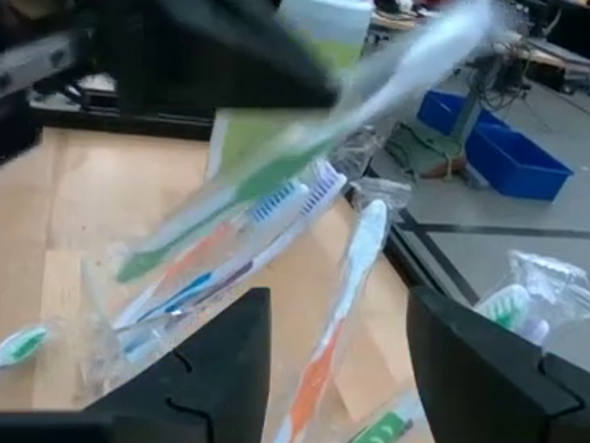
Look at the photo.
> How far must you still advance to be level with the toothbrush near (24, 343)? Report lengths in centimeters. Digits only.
16.3
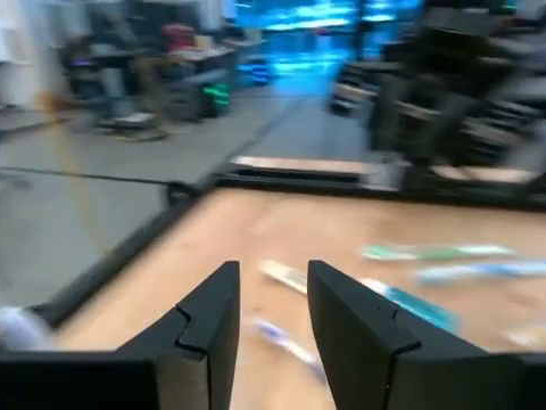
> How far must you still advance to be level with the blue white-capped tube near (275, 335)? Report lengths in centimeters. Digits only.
21.0
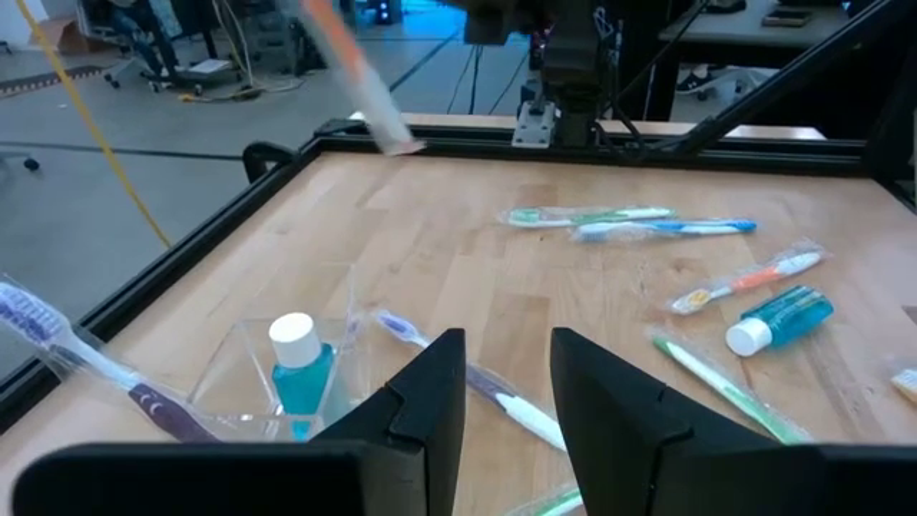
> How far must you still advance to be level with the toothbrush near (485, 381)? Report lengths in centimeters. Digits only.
17.6
